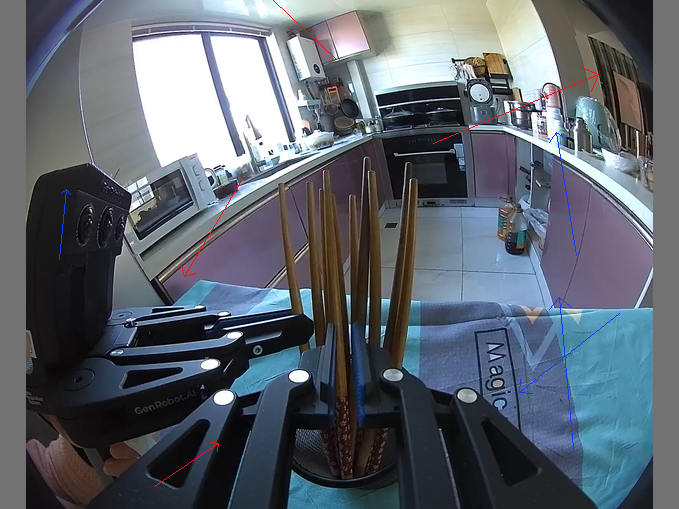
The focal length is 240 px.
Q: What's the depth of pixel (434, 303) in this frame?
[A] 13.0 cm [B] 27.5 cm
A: B
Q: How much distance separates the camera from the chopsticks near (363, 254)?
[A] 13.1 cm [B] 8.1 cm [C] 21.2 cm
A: A
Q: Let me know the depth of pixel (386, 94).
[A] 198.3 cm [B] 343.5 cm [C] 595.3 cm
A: A
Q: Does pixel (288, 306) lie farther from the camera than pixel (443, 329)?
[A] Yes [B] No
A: A
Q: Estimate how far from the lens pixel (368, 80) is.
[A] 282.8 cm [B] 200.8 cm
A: B
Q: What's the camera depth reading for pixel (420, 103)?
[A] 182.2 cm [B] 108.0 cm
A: A
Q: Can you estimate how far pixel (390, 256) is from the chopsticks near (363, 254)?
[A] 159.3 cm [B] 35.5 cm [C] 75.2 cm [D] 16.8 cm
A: A
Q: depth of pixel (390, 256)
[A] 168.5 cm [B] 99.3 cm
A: A
